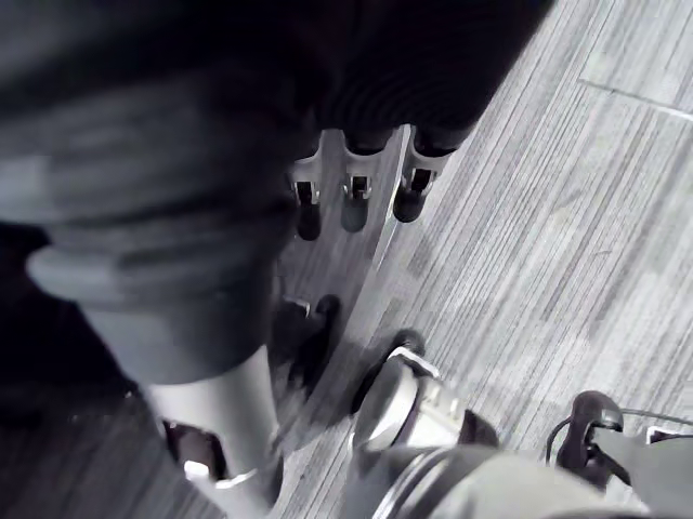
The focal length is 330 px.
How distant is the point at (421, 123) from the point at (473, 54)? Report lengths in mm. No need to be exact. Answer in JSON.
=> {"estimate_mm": 26}
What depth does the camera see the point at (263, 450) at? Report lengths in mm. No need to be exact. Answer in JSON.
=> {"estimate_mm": 83}
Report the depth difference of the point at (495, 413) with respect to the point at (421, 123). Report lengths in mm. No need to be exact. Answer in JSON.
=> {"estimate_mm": 453}
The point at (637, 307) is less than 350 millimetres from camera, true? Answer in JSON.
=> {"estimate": false}
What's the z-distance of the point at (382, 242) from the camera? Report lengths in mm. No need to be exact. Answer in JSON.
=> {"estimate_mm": 597}
